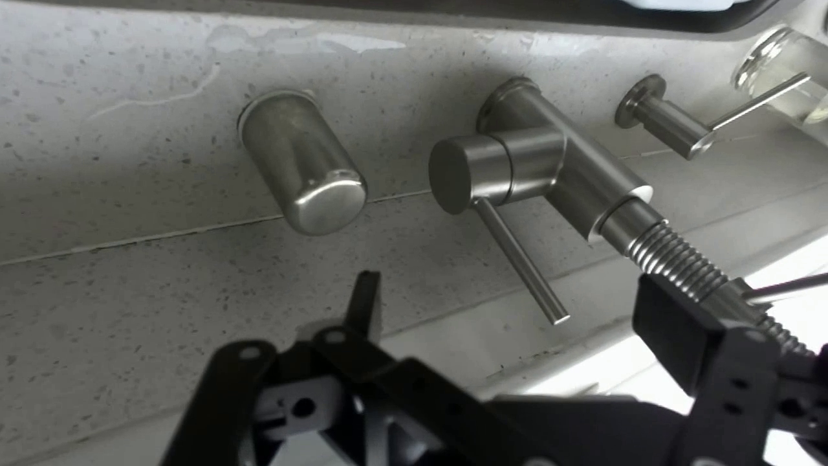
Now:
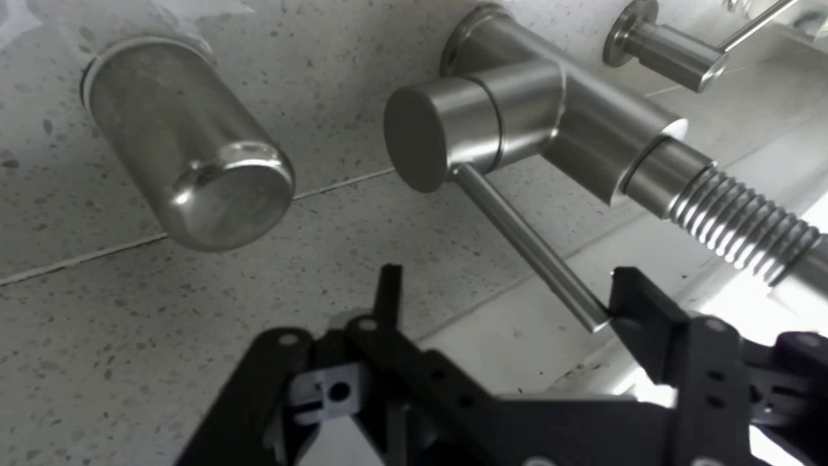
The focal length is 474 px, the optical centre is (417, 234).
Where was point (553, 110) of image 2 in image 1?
[554, 165]
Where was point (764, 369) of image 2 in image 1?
on the gripper
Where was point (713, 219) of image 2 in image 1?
[656, 260]
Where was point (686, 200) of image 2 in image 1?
[640, 244]
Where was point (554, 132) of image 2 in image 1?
[553, 181]
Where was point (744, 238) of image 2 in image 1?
[675, 276]
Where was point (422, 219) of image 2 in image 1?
[447, 233]
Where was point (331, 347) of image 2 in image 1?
on the gripper
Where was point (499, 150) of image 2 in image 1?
[509, 190]
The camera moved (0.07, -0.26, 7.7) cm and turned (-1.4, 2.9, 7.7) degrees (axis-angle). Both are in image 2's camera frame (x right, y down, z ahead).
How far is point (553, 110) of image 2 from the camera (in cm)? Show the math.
Same point in image 1: (554, 165)
Lens distortion: small
Without the rotation = (554, 165) rotated by (1.4, -2.9, -7.7) degrees = (518, 138)
Disparity in x = 518 - 553 = -35 px
Pixels from centre = 518 - 417 = 101 px
Depth = (focal length × move right - pixels from centre × move ahead) / disparity = (474 × 0.07 - 101 × 7.7) / (-35) = (33.18 - 777.7) / (-35) = -744.52 / (-35) = 21.3 cm
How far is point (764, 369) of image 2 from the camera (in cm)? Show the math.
Same point in image 1: it moves with the camera, so can't triangulate
Depth by eye ≈ 11.2 cm
